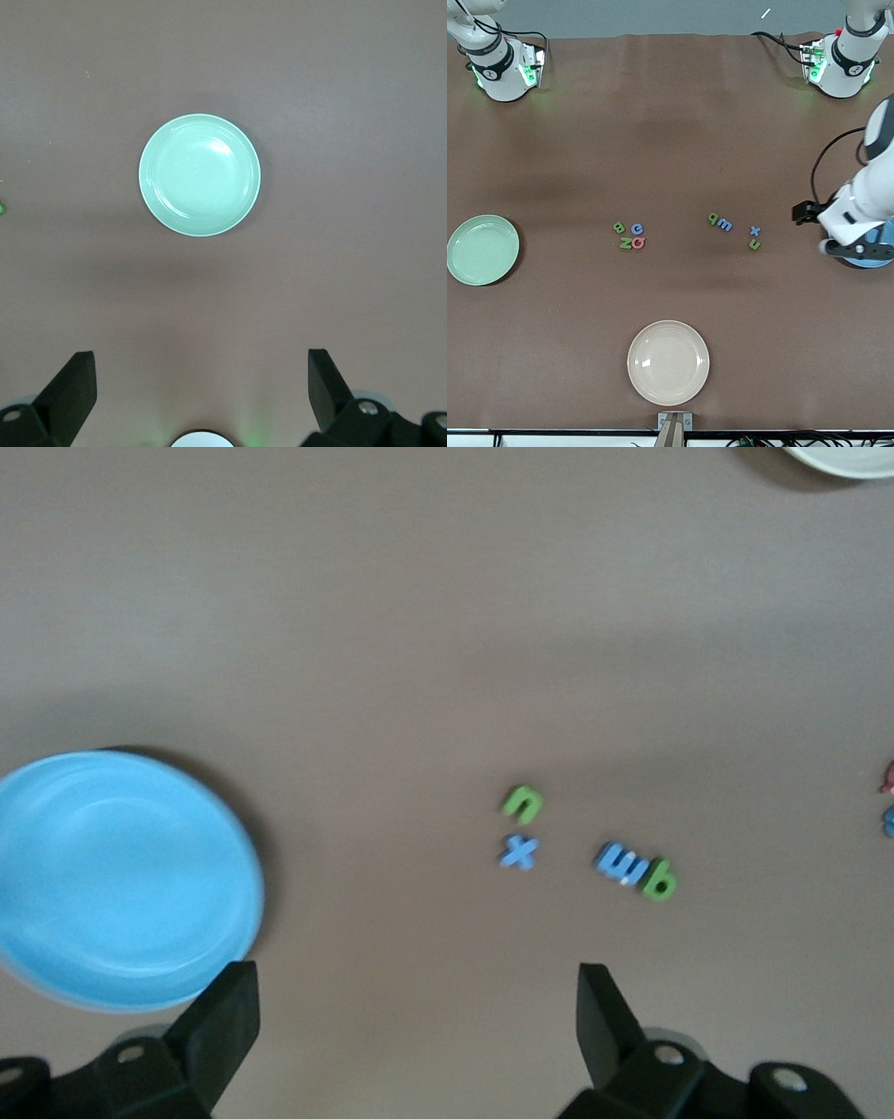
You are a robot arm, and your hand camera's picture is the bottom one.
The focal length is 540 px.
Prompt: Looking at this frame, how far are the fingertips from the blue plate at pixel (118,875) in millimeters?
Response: 328 millimetres.

